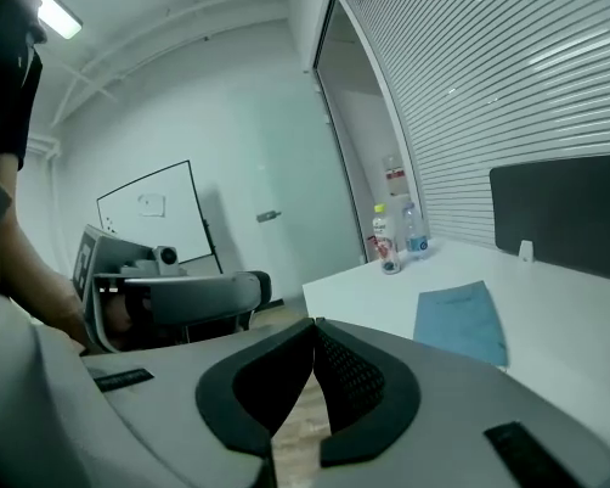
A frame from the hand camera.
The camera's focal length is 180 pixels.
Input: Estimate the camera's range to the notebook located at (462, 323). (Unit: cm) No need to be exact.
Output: ~25 cm
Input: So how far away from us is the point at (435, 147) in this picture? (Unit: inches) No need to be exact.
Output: ~22 in
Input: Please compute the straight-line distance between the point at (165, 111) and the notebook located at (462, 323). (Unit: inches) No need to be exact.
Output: ~104 in
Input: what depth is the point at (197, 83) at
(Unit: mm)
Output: ~1418 mm
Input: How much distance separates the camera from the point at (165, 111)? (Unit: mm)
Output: ~1435 mm
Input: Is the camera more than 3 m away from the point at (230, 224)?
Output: No
